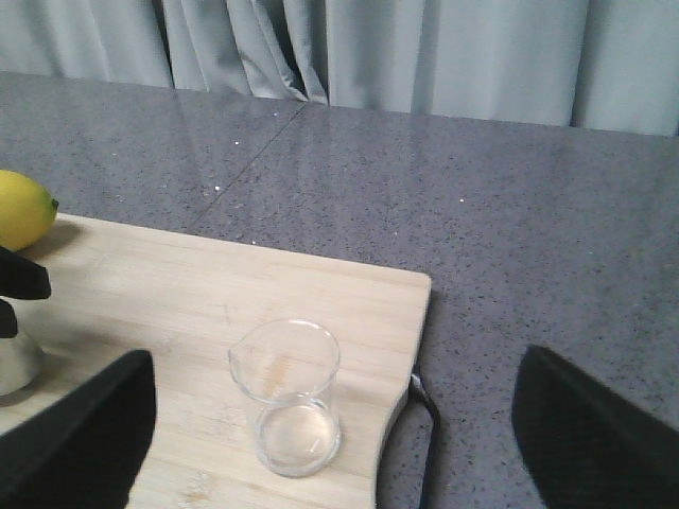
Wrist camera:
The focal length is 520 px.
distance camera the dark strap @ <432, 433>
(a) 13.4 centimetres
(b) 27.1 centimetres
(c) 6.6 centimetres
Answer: b
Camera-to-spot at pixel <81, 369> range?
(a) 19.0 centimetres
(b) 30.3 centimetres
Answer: b
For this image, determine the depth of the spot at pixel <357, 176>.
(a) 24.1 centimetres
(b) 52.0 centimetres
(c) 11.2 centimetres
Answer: b
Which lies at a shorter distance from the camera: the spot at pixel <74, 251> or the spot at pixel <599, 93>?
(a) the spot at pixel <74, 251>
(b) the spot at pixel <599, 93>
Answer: a
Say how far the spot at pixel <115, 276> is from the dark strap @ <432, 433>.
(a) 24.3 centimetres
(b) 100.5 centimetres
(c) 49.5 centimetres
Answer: a
